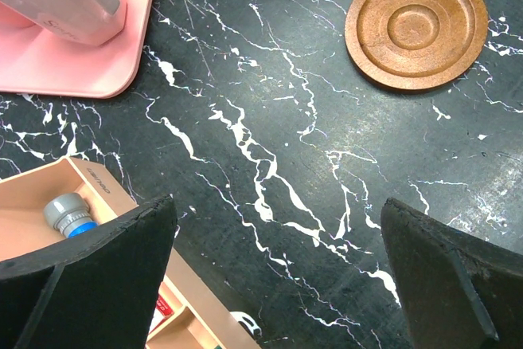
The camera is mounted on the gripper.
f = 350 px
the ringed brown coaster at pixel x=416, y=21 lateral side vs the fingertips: right
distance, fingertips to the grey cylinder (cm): 23
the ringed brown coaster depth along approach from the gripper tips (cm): 18
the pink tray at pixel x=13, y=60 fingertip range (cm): 38
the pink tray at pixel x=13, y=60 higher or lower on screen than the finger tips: higher
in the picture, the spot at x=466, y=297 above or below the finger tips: below
